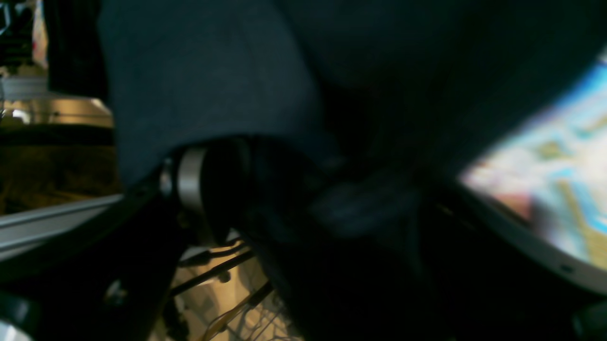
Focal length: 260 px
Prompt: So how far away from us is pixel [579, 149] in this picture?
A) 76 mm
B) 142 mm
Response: A

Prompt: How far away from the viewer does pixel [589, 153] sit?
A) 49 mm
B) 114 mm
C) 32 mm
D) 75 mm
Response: D

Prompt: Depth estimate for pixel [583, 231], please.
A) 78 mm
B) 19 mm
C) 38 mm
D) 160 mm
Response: A

